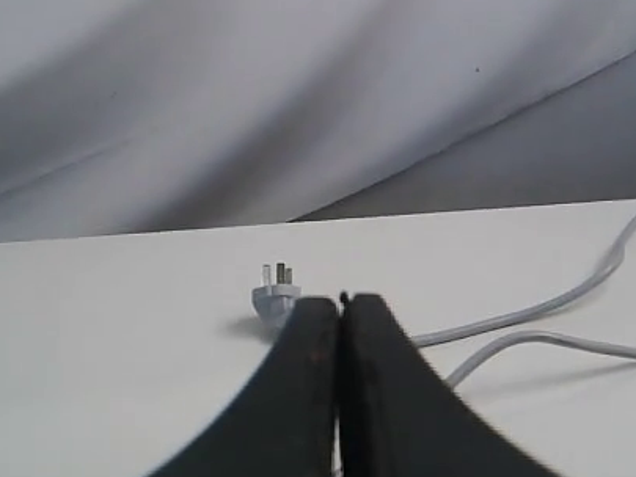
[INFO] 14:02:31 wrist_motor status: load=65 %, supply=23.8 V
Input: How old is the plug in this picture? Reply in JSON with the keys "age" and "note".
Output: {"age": null, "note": "The photo can't show how old the plug is."}
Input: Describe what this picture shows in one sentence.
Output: A power plug and lengths of grey cable lie on a white surface, with dark gripper fingers in the foreground and pale draped fabric behind.
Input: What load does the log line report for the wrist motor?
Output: The wrist motor load is 65 %.
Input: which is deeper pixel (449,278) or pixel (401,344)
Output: pixel (449,278)
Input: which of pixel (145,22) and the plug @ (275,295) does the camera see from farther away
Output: pixel (145,22)
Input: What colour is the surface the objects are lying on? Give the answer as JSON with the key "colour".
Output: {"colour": "white"}
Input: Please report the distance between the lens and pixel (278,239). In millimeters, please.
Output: 691
